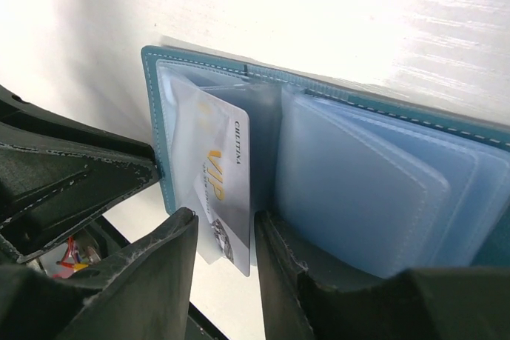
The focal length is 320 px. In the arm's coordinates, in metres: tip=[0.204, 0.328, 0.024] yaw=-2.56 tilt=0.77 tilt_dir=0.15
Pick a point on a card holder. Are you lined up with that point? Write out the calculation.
Card holder: pixel (437, 207)
Going straight down, the gripper lands at: (226, 215)
Error right in the image ≈ 0.075 m
Error up in the image ≈ 0.044 m
Image right, in the arm's axes = (cos(yaw), sin(yaw)) = (cos(-2.56), sin(-2.56)) = (-0.836, -0.549)
Image up, in the arm's axes = (-sin(yaw), cos(yaw)) = (0.549, -0.836)
Move = error right · image right + error up · image up = 0.075 · (-0.836, -0.549) + 0.044 · (0.549, -0.836) = (-0.039, -0.078) m
Target = tip + move = (0.204, 0.328) + (-0.039, -0.078) = (0.165, 0.250) m
Length of the move = √((-0.039)² + (-0.078)²) = 0.087 m
Lined up (within 0.02 m)? 0.087 ≥ 0.02, so no
